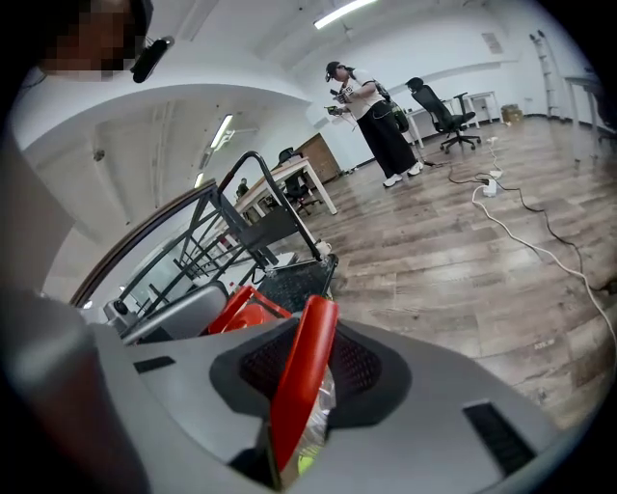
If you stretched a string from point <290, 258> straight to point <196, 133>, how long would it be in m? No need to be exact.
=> 4.4 meters
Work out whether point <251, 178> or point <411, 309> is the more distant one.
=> point <251, 178>
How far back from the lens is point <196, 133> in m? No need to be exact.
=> 2.6 meters
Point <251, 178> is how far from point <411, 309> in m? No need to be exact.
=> 6.1 meters
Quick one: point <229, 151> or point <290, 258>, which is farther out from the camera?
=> point <229, 151>
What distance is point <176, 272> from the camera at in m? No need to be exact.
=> 4.7 meters
